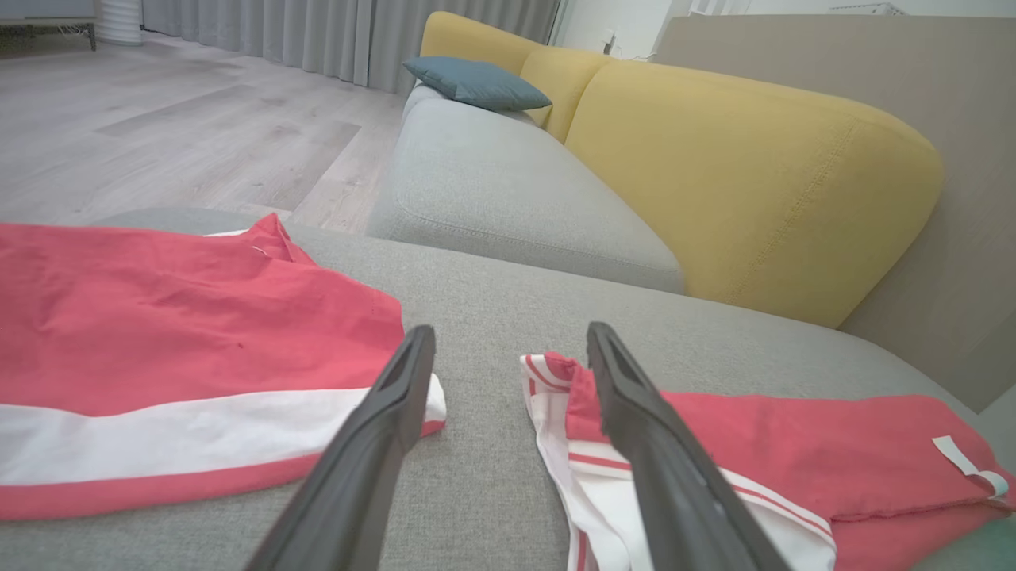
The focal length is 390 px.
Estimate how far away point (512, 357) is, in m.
0.281
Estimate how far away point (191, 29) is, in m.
2.800
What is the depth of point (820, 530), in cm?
19.6
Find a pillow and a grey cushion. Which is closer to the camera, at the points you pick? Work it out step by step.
Pillow: at (478, 84), depth: about 148.9 cm
Grey cushion: at (492, 195), depth: about 64.4 cm
Depths: 64.4 < 148.9
Closer to the camera: grey cushion
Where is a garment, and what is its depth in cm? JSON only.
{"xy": [195, 350], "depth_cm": 19.4}
